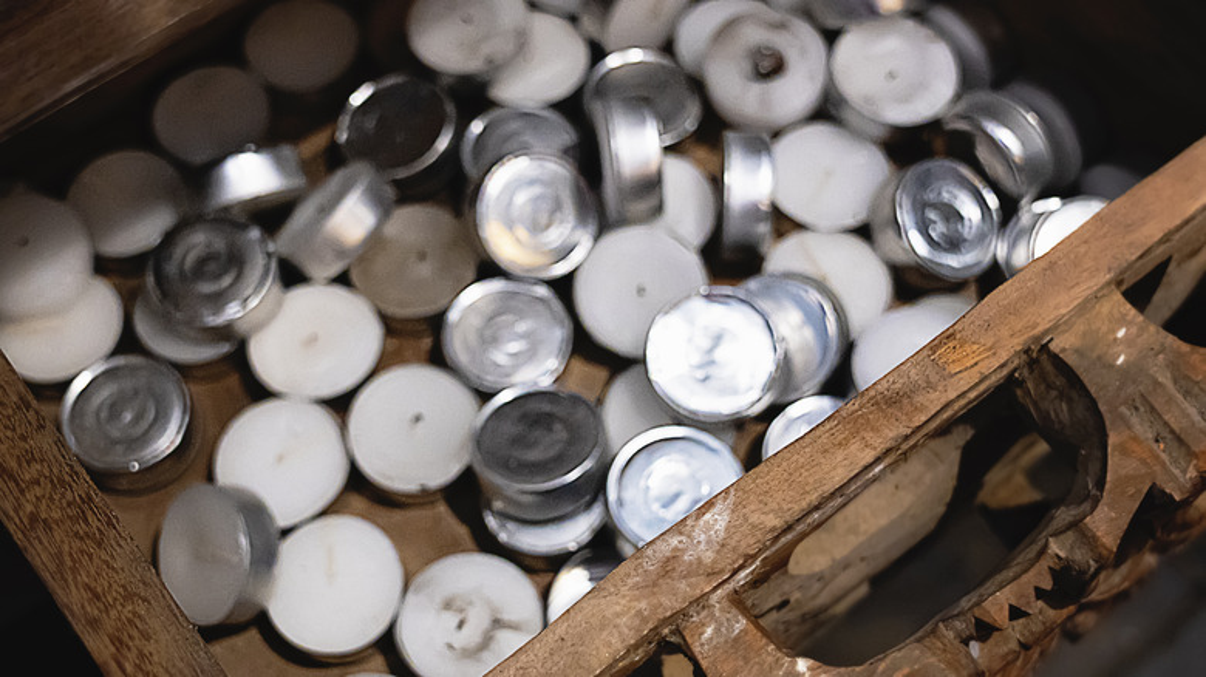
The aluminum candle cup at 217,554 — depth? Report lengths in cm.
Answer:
42.1 centimeters from the camera.
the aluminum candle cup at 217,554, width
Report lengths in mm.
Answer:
Roughly 37 millimeters.
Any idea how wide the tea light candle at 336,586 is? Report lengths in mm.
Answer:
39 millimeters
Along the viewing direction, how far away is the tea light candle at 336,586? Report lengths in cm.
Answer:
44.0 centimeters from the camera.
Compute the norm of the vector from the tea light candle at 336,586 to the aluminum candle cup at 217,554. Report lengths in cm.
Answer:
approx 3.6 centimeters
